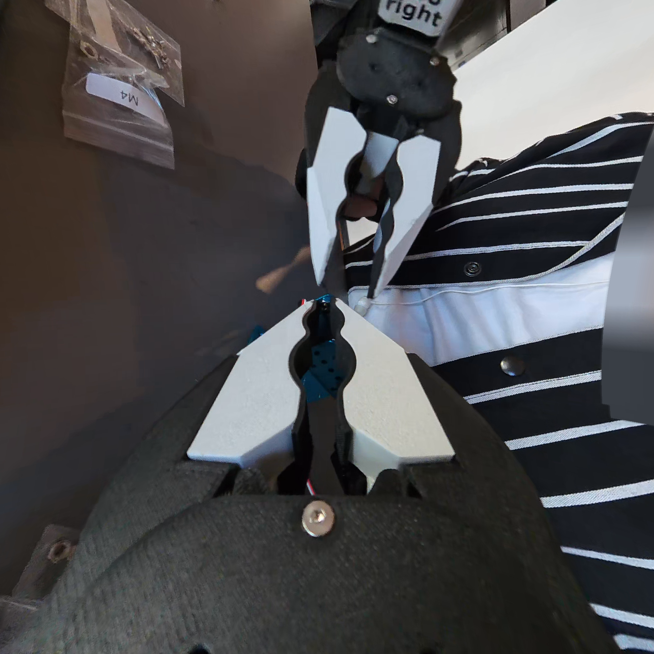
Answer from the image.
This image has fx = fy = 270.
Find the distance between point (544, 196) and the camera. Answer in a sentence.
I'd estimate 245 millimetres.
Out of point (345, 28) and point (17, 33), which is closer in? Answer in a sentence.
Point (17, 33) sits closer.
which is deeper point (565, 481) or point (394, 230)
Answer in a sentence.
That would be point (565, 481).
